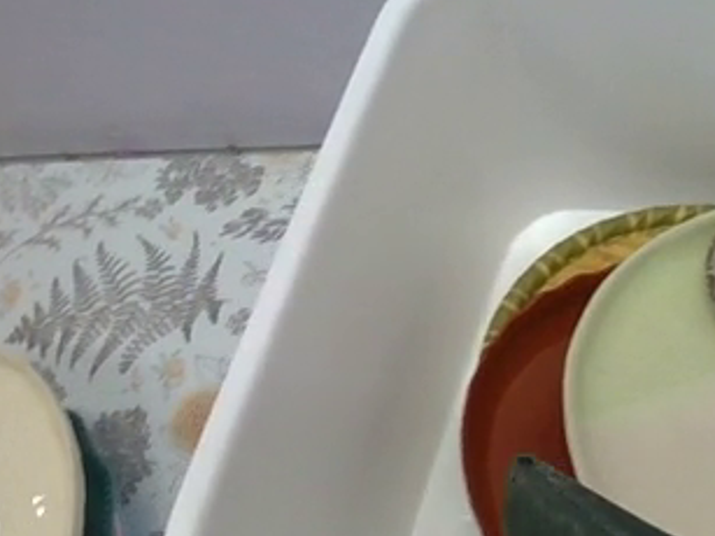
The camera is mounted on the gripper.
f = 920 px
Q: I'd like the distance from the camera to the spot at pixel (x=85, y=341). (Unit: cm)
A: 55.1 centimetres from the camera.
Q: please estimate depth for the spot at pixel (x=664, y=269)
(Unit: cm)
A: 36.2 centimetres, roughly.
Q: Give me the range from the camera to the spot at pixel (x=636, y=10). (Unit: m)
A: I'd say 0.352 metres.
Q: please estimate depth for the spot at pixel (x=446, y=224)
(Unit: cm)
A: Looks like 39.9 centimetres.
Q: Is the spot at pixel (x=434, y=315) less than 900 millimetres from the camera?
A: yes
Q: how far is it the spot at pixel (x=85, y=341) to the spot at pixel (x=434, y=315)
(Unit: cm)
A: Around 25.3 centimetres.
